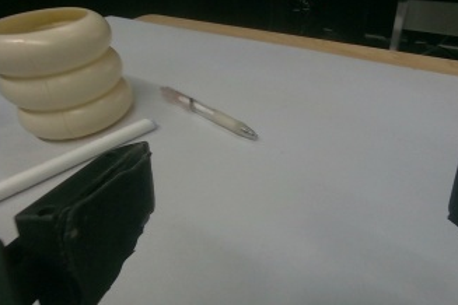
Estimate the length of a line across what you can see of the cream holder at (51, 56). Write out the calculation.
Physical size ~ 12.9 cm
Edges: (33, 11), (75, 137)
Apparent size = sqrt((75 - 33)**2 + (137 - 11)**2) = 133 px
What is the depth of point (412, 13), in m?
1.534
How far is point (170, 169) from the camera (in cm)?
24.9
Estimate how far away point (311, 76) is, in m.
0.369
